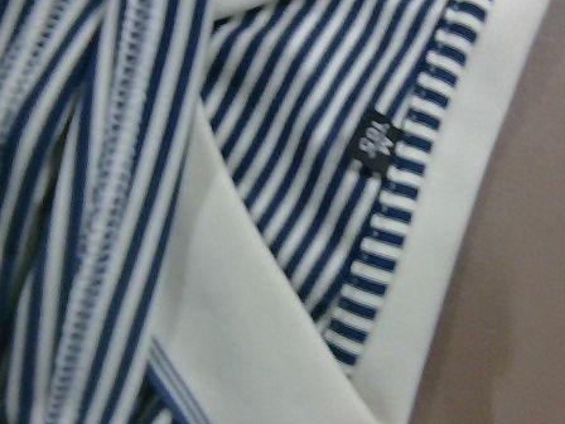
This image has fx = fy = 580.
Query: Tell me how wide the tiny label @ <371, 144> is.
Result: 1.2 centimetres
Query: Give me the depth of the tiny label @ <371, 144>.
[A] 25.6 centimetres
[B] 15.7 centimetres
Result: B
